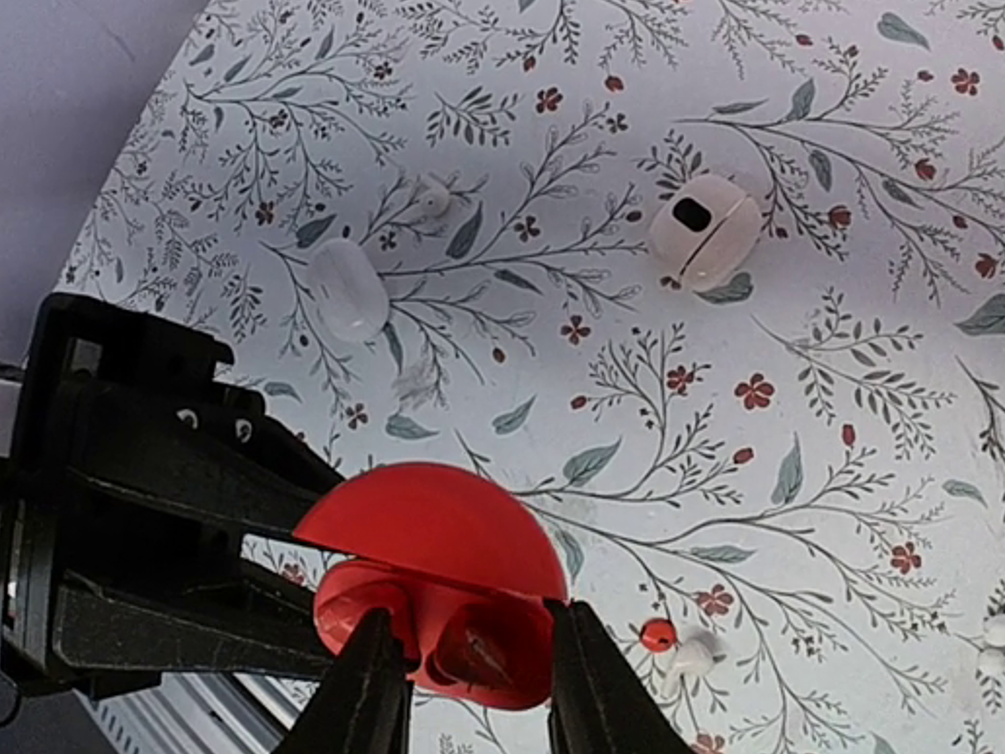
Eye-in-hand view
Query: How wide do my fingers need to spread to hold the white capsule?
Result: 36 millimeters
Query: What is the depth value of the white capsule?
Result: 363 millimeters
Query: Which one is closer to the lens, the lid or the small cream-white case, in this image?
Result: the lid
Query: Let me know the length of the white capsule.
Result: 62 millimeters
